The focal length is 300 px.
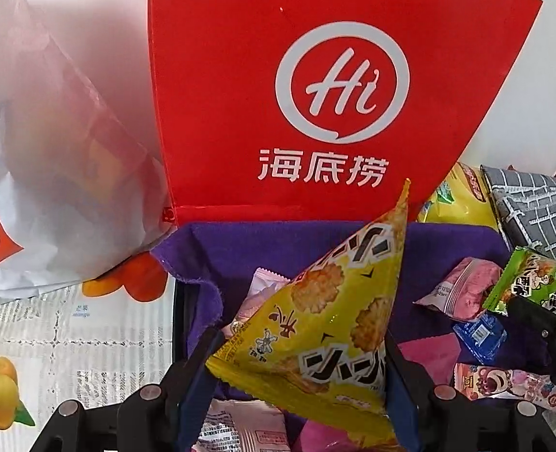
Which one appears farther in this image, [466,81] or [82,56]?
[82,56]

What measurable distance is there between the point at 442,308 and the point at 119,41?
0.359 m

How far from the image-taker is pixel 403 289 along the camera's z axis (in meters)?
0.245

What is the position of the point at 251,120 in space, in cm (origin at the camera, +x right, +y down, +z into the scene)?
(-1.7, -6.5, 17.6)

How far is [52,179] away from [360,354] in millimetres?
186

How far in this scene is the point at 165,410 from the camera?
0.220 feet

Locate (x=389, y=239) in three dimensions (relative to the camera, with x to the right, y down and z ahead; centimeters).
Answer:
(3.6, 0.4, 9.1)

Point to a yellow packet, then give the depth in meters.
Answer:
[326,308], 0.088 meters

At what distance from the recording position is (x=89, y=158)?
0.167 metres

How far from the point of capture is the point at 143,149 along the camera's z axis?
23.1 centimetres

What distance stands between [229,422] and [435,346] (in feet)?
0.433

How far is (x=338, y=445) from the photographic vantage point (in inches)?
5.04

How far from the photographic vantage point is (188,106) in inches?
6.35

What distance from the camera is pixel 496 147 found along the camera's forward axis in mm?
348

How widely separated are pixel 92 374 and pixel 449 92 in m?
0.321

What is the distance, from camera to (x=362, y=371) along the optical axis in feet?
0.284

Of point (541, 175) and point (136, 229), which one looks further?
point (541, 175)

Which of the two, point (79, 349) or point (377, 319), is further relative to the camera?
point (79, 349)
